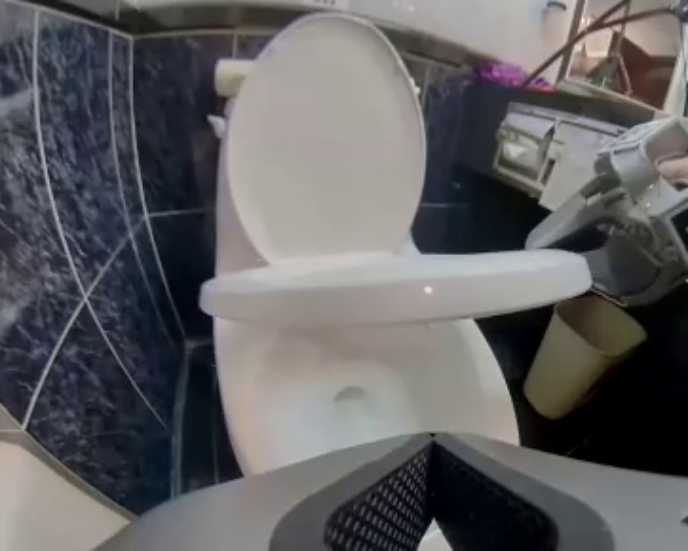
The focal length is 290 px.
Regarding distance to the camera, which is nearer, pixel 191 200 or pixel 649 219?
pixel 649 219

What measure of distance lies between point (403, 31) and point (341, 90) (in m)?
0.320

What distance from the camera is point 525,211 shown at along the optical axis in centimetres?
91.8

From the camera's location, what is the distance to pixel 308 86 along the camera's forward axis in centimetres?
45.7

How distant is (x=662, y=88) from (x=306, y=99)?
3.571ft

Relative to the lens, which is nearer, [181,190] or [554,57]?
[554,57]

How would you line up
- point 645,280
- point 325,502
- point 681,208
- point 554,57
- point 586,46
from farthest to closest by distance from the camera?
point 586,46
point 554,57
point 645,280
point 681,208
point 325,502

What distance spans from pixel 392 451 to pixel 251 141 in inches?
19.52

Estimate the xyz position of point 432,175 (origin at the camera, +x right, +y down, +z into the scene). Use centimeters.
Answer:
(25.1, -30.3, 80.8)

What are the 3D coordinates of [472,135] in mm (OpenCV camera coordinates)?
(327, -389, 684)

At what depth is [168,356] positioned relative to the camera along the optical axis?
2.439ft

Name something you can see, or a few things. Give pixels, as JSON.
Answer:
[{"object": "raised seat", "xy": [382, 285]}, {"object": "bowl", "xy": [286, 375]}]

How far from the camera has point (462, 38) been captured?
60.0 centimetres

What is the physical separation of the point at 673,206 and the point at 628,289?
0.300ft

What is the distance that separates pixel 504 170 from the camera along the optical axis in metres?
0.584

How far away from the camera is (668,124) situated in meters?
0.133

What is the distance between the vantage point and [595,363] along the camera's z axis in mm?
496

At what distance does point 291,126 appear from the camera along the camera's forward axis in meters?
0.474
